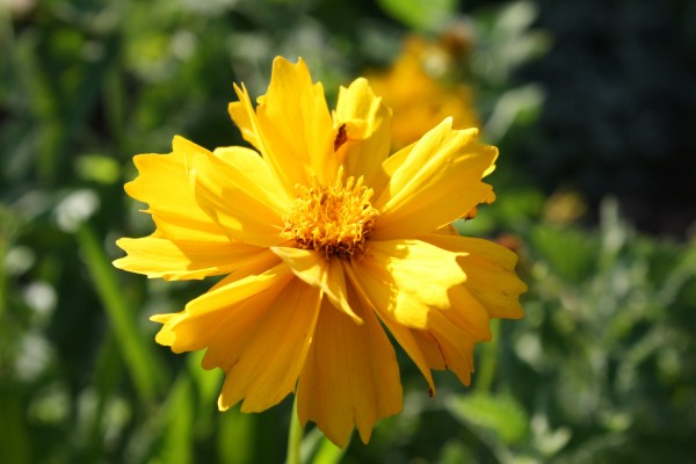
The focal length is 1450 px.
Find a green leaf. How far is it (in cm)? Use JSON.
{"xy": [122, 318], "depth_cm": 28.2}
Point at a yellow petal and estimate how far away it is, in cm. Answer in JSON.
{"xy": [182, 256], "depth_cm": 19.7}
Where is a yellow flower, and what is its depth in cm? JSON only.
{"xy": [324, 253], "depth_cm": 20.6}
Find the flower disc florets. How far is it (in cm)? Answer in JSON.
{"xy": [332, 217], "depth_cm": 20.5}
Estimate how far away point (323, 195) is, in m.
0.21
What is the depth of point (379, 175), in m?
0.21
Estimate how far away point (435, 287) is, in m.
0.19
